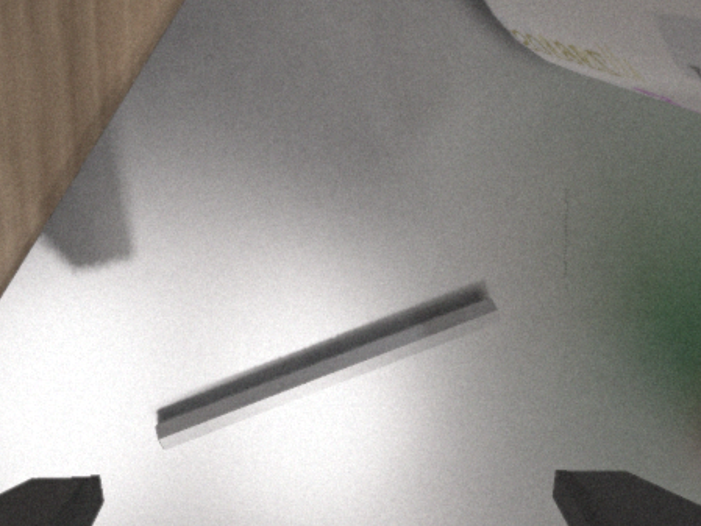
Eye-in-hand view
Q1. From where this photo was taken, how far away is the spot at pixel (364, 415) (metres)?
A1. 0.132m

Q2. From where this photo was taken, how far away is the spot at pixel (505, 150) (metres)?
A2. 0.115m

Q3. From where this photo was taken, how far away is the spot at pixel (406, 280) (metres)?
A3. 0.121m

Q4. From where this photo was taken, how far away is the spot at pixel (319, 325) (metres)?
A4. 0.120m

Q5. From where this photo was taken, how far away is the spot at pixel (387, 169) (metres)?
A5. 0.110m

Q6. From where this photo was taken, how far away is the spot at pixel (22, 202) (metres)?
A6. 0.098m

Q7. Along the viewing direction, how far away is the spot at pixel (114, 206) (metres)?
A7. 0.100m

